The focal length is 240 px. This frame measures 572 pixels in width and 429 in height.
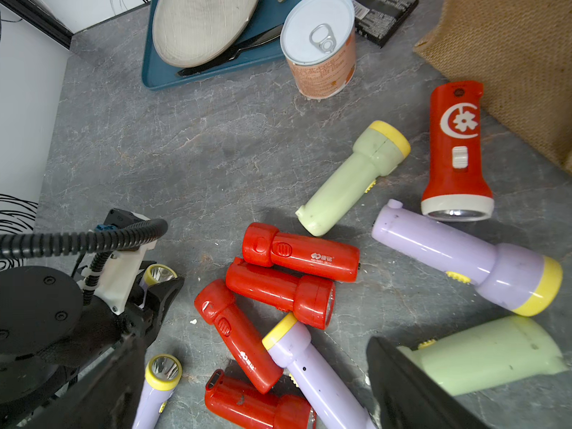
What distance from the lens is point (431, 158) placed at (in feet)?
0.78

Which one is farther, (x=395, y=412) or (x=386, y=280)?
(x=386, y=280)

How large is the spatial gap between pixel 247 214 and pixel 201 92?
206mm

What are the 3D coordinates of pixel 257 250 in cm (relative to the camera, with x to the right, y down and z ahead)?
(-3.2, 3.6, 25.6)

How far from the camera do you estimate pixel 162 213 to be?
14.21 inches

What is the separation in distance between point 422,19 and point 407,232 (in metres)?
0.23

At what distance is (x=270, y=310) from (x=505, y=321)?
20.7 centimetres

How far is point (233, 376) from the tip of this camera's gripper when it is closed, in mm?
247

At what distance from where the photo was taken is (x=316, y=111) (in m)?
0.31

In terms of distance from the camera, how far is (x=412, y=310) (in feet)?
0.81

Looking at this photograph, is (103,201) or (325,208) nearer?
(325,208)

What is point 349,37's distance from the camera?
0.804 ft

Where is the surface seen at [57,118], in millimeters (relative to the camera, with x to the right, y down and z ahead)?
(-535, -209, 496)

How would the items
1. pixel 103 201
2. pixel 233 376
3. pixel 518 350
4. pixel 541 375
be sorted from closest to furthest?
pixel 518 350, pixel 541 375, pixel 233 376, pixel 103 201

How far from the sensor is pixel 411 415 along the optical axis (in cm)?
7.7

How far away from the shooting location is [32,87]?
1.628ft

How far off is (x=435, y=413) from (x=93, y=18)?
81.1 centimetres

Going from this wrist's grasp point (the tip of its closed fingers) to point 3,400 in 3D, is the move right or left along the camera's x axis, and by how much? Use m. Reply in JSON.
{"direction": "left", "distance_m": 0.167}

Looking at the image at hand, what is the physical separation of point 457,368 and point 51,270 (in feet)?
1.01

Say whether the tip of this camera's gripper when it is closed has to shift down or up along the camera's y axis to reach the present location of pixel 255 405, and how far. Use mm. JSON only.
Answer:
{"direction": "down", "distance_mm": 134}

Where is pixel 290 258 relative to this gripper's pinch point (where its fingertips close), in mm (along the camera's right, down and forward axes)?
(14, -8, 156)

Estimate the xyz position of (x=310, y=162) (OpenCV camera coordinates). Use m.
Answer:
(0.028, -0.059, 0.298)

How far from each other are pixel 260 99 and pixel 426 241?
257 mm

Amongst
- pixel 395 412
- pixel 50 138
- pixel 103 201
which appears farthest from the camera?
pixel 50 138

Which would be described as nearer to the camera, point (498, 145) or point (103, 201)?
point (498, 145)

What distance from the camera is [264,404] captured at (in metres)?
0.25

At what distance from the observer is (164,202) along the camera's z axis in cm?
36.2
